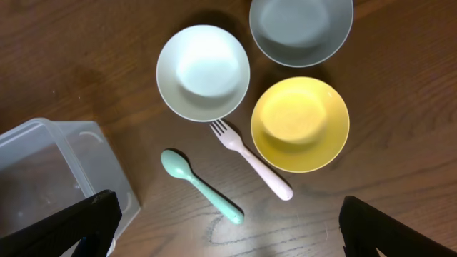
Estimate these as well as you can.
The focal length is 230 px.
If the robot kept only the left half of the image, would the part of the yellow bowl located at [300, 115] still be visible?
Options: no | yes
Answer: no
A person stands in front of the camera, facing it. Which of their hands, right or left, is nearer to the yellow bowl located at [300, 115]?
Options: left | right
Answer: left
